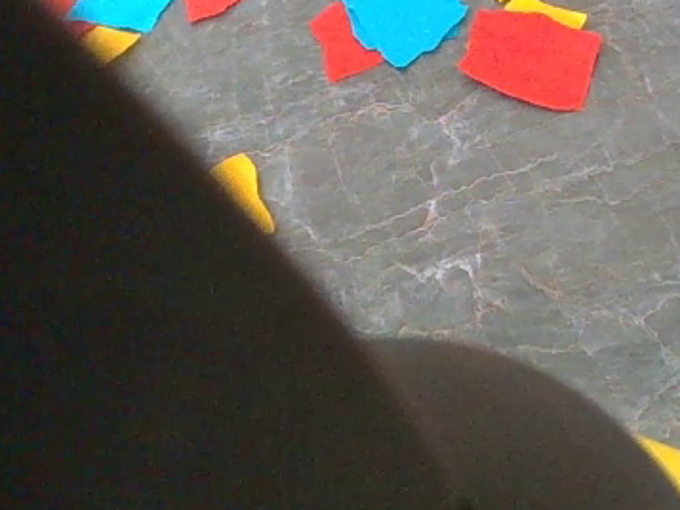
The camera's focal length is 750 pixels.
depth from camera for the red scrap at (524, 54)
14.0 inches
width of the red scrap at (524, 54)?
2.5 inches
